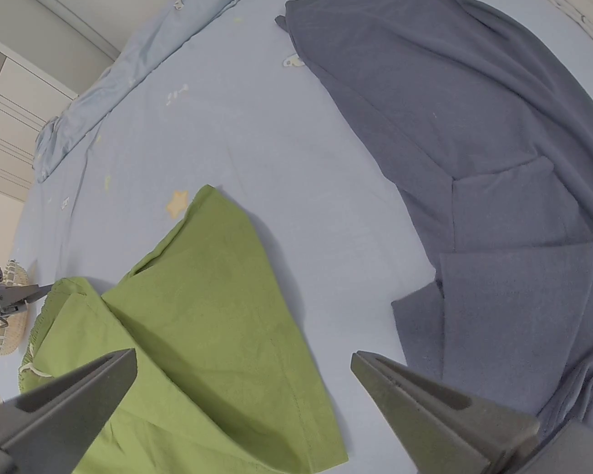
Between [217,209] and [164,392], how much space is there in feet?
0.537

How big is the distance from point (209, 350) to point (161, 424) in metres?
0.080

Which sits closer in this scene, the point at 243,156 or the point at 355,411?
the point at 355,411

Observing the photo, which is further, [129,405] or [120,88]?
[120,88]

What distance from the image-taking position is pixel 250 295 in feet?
0.548

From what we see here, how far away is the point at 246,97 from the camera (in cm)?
26.0

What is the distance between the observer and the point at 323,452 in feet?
0.386

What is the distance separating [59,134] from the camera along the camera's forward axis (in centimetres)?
57.1

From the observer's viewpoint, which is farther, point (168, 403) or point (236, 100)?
point (236, 100)

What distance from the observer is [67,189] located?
419 mm

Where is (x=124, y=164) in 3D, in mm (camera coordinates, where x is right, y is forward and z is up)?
(-284, 320, 127)

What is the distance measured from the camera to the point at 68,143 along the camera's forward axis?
20.58 inches

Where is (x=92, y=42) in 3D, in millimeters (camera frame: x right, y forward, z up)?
(-1183, 848, 1269)

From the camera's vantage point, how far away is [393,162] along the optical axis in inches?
6.66

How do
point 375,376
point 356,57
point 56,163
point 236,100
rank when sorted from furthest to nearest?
point 56,163
point 236,100
point 356,57
point 375,376

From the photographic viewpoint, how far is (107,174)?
0.336m

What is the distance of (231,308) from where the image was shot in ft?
0.553

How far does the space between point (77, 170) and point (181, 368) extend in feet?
1.970

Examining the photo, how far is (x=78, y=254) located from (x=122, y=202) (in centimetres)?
14.0

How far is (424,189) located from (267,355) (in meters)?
0.152

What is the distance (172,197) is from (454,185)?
26.6 cm

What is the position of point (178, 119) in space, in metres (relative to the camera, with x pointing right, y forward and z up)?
(-0.168, 0.299, 0.179)

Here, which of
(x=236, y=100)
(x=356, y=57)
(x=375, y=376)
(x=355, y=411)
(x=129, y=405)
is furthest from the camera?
(x=236, y=100)
